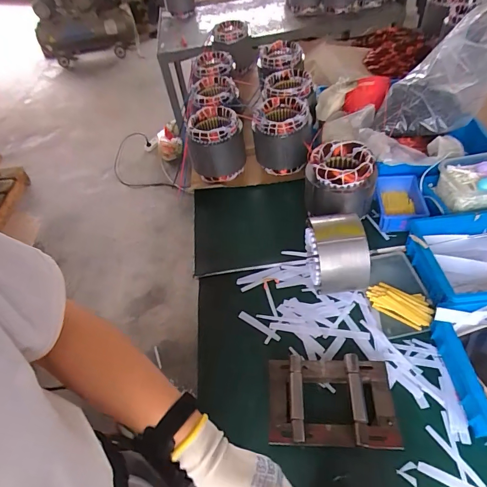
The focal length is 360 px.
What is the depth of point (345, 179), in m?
0.753
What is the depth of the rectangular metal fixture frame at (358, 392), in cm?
58.5
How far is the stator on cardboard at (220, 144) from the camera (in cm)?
101.0
